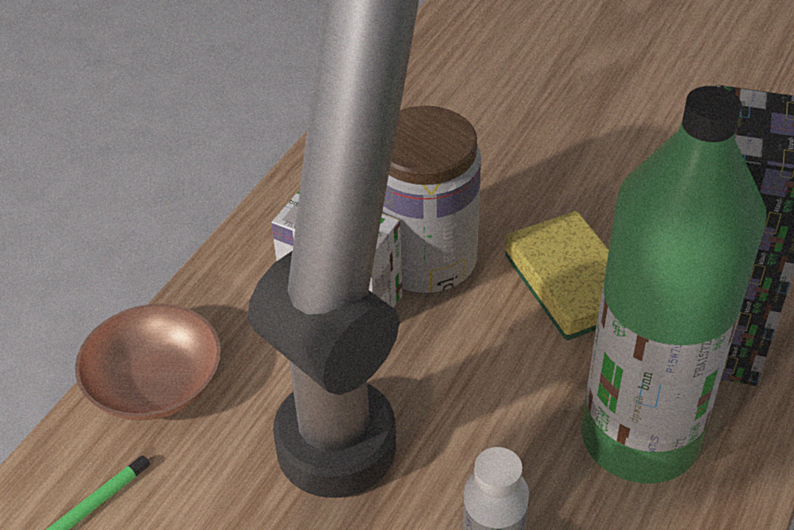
Tell me how wide the bottle near (672, 295) is.
Answer: Roughly 85 mm
Camera-to-jar near (435, 197) range?
Answer: Roughly 885 mm
Straight-line distance, the sponge near (562, 270) to the bottle near (672, 295)?
Answer: Roughly 256 mm
